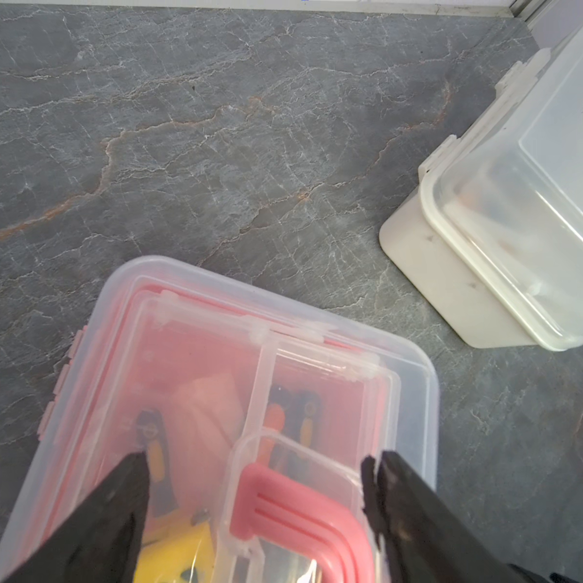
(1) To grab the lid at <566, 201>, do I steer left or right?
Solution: Right.
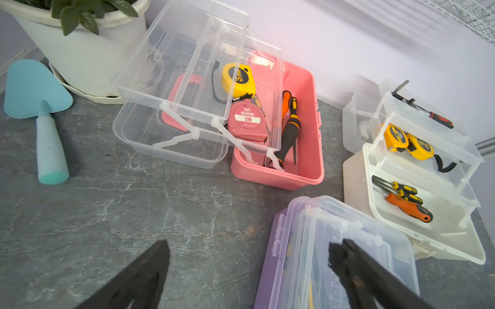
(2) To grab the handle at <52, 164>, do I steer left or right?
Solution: Left.
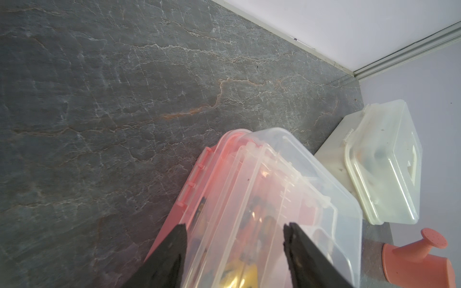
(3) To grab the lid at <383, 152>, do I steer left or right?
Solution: Right.
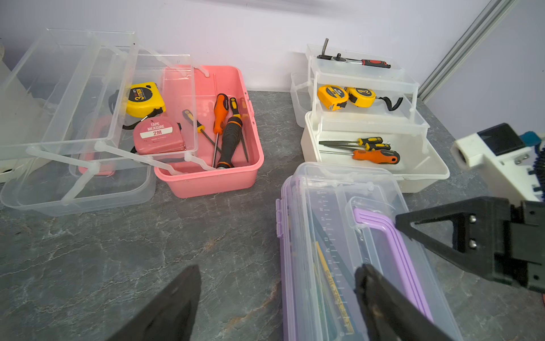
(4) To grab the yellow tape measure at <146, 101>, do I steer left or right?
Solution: Left.
